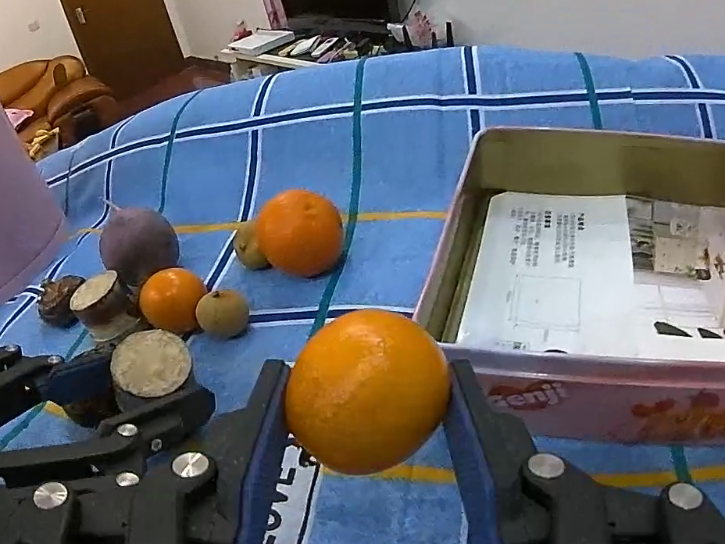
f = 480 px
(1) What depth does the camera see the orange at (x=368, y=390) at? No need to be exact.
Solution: Approximately 10 cm.
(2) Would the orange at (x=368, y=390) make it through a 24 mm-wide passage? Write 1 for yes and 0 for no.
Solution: 0
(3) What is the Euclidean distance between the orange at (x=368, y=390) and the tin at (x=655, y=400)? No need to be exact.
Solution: About 10 cm.
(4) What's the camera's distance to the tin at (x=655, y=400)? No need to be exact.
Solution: About 13 cm.
